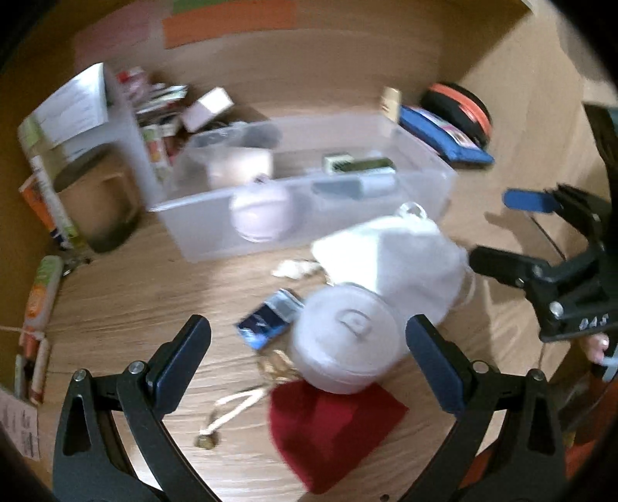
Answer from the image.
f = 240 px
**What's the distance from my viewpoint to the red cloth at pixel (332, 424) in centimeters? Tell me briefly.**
Depth: 11.1 centimetres.

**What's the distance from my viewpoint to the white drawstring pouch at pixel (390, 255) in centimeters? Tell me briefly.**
Depth: 15.8 centimetres.

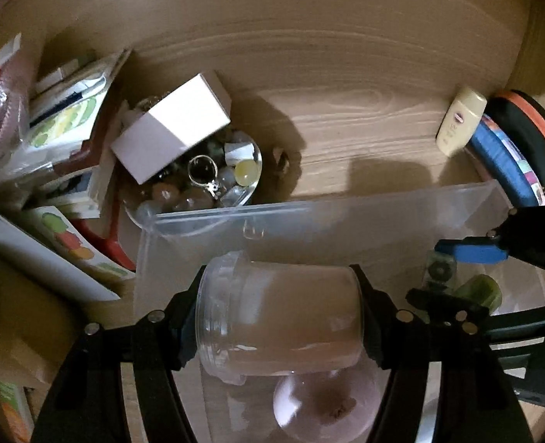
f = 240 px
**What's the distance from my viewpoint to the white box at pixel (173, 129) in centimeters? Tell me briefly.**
Depth: 11.7 centimetres.

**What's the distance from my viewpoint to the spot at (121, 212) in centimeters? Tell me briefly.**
Depth: 14.2 centimetres.

